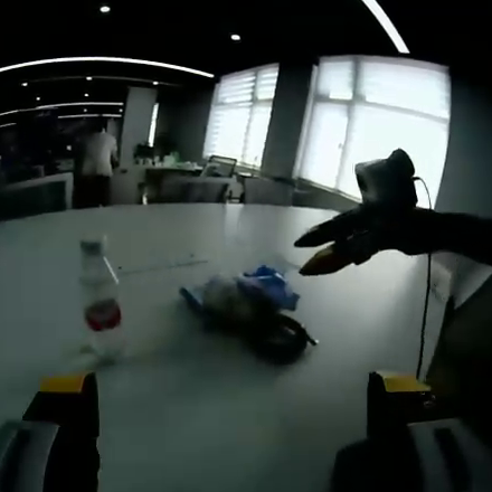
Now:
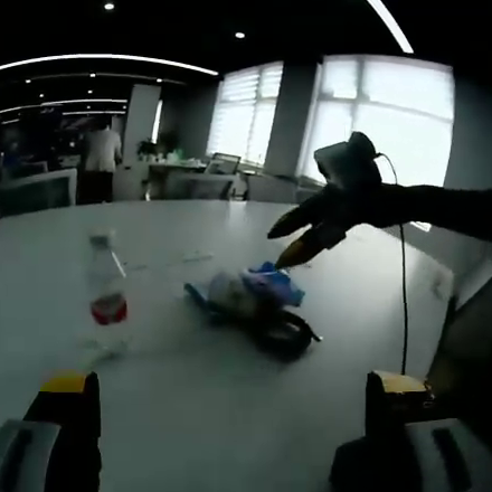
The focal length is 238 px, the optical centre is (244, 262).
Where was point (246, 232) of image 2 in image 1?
[242, 235]
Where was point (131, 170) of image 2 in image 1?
[127, 173]
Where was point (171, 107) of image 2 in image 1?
[167, 110]
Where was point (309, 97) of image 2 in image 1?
[305, 99]
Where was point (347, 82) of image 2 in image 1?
[343, 83]
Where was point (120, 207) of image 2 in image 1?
[116, 211]
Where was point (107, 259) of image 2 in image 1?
[100, 265]
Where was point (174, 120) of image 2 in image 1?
[171, 122]
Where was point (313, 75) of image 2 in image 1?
[309, 77]
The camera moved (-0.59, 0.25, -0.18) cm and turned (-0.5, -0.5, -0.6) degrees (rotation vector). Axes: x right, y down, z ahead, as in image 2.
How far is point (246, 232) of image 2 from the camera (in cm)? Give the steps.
Same point in image 1: (242, 235)
Lens distortion: small
Corrected for the turn = (242, 235) rotated by (0.5, 0.5, 0.6) degrees = (244, 233)
Parallax in x = 244 - 246 = -2 px, too small to triangulate
Estimated depth ≈ 73.4 cm
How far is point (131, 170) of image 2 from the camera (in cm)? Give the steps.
Same point in image 1: (127, 173)
Lens distortion: too large to triangulate
Estimated depth ≈ 253.0 cm
